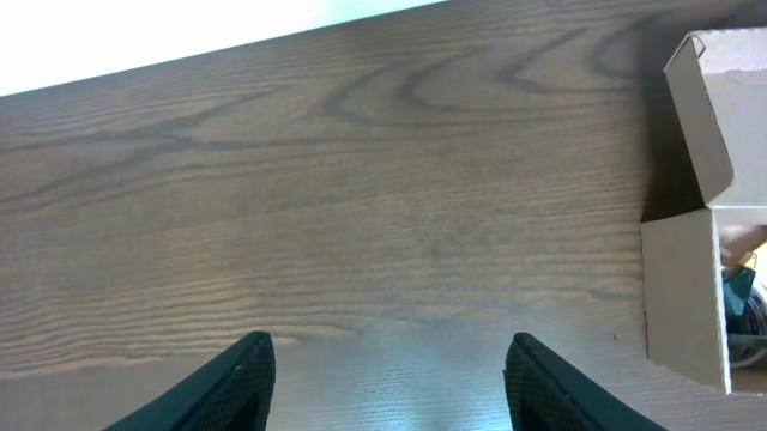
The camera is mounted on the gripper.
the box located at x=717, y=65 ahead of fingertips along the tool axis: 0.276 meters
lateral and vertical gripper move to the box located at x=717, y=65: right 0.278 meters; up 0.044 meters
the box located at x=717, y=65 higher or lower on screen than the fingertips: higher
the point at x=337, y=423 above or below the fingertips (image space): below
